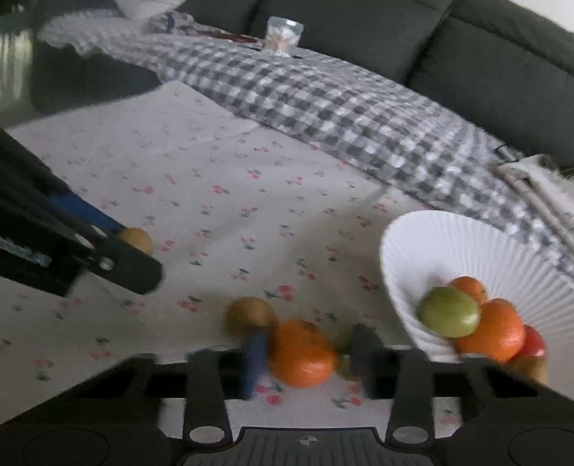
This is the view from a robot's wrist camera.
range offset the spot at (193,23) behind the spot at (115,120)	0.53m
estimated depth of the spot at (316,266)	0.24m
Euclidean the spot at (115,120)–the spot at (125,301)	0.30m
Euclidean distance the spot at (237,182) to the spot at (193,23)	0.89m
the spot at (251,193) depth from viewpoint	0.31m
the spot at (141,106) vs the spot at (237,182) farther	The spot at (141,106)
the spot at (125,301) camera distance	0.18m
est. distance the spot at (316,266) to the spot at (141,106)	0.36m
